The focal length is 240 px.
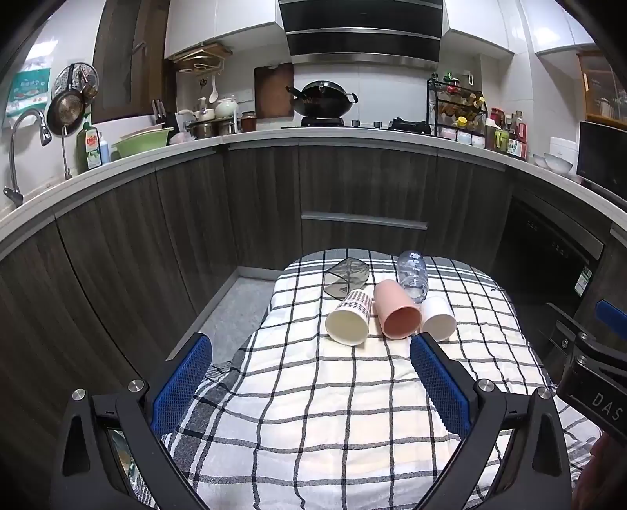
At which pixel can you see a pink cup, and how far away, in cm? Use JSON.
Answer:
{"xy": [398, 314], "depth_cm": 41.4}

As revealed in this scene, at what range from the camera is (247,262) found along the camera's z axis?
4.424ft

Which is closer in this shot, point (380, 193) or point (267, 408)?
point (267, 408)

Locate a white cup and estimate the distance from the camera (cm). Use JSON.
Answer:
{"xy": [438, 319], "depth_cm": 36.6}

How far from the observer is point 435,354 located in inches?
3.43

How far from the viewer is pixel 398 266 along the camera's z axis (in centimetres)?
52.9

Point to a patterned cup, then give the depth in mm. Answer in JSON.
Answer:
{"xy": [350, 320], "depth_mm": 377}

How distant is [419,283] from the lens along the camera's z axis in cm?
46.7

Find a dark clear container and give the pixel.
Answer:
[345, 279]

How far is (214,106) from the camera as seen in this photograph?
1284mm

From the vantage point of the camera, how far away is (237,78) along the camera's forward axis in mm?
1247

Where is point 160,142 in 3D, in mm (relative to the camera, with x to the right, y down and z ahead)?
(-758, -623, 929)

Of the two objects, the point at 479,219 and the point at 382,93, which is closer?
the point at 479,219

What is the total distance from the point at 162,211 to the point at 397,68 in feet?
5.015

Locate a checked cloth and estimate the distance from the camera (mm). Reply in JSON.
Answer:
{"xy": [313, 411], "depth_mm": 290}

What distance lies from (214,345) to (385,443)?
0.927m

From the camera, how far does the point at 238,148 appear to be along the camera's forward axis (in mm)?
1006

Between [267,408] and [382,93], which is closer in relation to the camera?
[267,408]

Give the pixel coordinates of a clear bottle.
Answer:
(412, 275)

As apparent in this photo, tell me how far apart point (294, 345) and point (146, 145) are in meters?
1.117

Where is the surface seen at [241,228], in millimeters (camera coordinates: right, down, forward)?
(-368, -197, 1238)

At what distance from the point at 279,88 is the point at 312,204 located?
922 mm

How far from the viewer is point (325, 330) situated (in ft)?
1.401
